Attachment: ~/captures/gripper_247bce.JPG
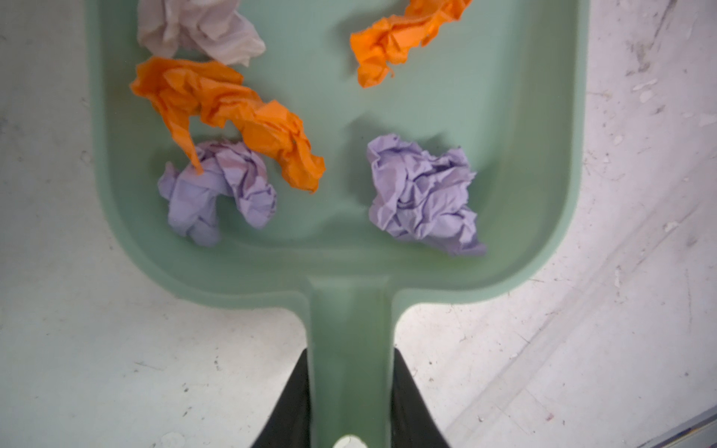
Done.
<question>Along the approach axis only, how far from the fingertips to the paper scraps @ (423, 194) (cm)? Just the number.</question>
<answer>1.7</answer>
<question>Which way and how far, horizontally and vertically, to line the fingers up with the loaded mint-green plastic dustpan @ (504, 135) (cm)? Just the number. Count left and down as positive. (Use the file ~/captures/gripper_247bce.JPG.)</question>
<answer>[-6.0, -7.2]</answer>
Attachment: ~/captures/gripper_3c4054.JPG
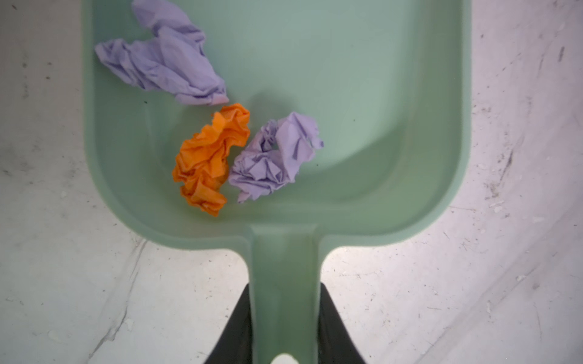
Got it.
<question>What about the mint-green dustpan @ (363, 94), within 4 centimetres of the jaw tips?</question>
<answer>no</answer>
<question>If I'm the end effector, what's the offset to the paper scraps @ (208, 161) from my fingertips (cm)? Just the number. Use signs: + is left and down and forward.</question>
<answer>[3.2, -5.5, 1.9]</answer>
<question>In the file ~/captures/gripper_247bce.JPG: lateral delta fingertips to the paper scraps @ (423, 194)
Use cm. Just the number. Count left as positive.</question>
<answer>-2.5</answer>
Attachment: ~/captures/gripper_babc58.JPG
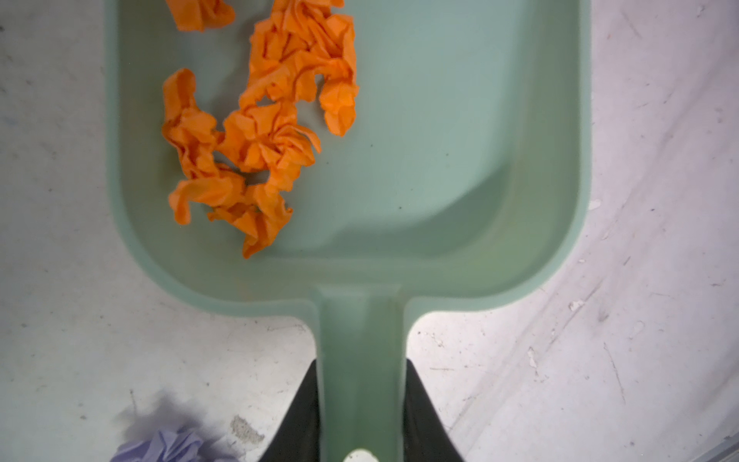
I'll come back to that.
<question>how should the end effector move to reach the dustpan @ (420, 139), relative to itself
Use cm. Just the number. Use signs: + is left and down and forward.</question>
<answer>[-2.3, -7.1, 4.3]</answer>
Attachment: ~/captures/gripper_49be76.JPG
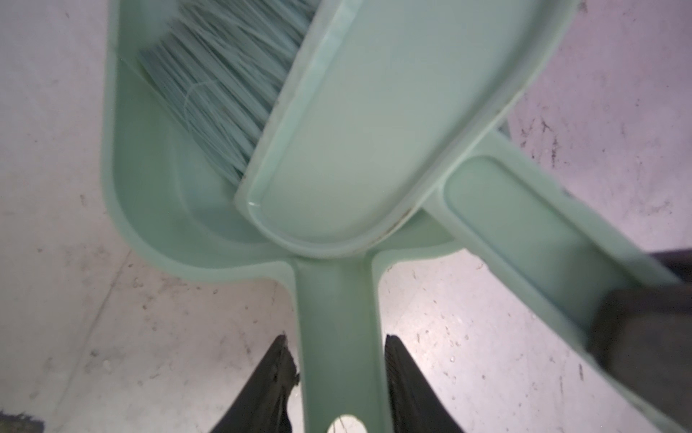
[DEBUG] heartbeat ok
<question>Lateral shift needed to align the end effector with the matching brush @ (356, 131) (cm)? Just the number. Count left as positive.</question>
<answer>-0.5</answer>
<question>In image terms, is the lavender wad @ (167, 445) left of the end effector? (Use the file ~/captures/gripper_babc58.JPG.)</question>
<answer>yes</answer>
